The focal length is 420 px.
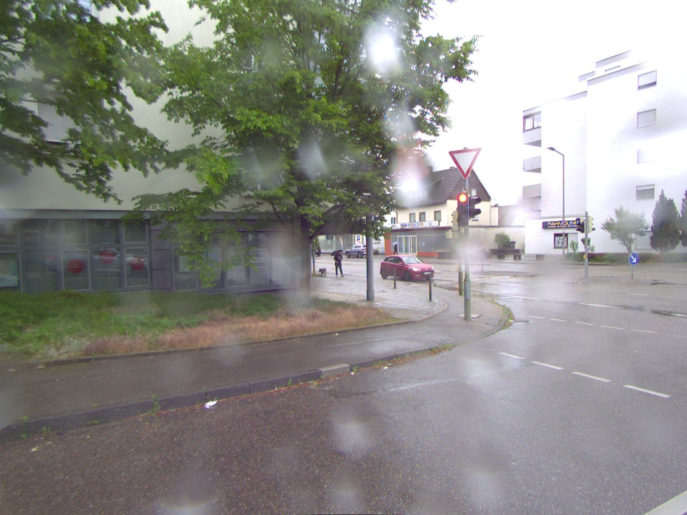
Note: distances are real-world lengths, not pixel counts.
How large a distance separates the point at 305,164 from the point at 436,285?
1333cm

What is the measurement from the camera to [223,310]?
8.42 meters

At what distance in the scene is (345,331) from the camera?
315 inches

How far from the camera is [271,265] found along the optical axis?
1323 cm

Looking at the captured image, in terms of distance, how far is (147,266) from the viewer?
37.0 feet

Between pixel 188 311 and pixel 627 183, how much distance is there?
36.7 meters

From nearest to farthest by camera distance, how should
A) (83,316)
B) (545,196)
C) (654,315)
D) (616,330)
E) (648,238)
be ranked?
(83,316) < (616,330) < (654,315) < (648,238) < (545,196)

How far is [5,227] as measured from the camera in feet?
32.4

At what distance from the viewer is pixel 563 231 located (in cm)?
4096

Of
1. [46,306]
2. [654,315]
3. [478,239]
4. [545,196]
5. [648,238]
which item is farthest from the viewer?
[478,239]

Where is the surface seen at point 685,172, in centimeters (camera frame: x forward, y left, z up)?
(3029, -2473, 593)

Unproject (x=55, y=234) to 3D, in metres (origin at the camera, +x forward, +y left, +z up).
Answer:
(10.21, 6.88, 0.52)

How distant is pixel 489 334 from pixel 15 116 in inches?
348

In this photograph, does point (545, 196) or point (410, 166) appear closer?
point (410, 166)

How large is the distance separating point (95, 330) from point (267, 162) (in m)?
3.67

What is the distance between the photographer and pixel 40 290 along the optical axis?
920 cm

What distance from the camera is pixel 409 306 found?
40.7ft

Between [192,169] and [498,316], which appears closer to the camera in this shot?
[192,169]

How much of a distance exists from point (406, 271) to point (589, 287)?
10.1 metres

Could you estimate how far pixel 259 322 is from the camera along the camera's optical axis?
7524mm

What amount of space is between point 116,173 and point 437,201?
146 ft

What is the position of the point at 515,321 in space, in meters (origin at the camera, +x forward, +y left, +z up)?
(10.60, -4.35, -1.56)

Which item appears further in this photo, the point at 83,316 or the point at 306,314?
the point at 306,314
